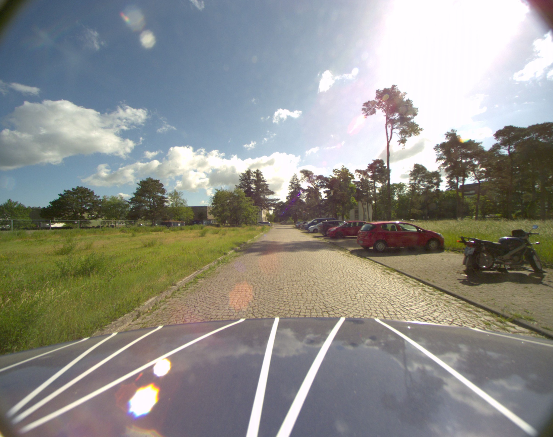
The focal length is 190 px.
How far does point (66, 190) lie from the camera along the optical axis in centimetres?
7429

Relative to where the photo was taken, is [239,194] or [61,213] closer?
[239,194]

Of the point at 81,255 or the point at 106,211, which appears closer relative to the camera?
the point at 81,255

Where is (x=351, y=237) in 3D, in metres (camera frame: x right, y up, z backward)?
(6.41, -1.43, -16.79)

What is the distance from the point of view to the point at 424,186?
68.1 meters

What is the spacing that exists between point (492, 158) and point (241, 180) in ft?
211

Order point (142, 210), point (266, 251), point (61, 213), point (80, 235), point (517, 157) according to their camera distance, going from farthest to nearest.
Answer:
1. point (61, 213)
2. point (142, 210)
3. point (517, 157)
4. point (80, 235)
5. point (266, 251)

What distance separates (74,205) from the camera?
231 feet

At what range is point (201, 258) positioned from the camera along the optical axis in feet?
26.1

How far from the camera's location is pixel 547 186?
39584 millimetres

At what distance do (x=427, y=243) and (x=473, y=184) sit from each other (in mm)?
63808

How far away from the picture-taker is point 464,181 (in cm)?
4117

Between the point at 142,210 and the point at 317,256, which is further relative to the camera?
the point at 142,210

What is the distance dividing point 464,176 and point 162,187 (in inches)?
3697

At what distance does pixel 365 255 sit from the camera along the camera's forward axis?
9.78 metres

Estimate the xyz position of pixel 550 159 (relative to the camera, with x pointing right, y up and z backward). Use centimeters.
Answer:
(4905, 1091, -3492)

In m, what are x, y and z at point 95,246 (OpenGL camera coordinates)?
(-12.22, -1.75, -13.05)

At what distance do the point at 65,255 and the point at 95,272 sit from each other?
710cm

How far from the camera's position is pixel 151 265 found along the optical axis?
22.7ft

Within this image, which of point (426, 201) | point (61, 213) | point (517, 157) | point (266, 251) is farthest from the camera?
point (61, 213)

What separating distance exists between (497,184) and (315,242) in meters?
65.3

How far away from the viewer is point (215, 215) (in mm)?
48706

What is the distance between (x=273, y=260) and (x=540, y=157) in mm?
53947
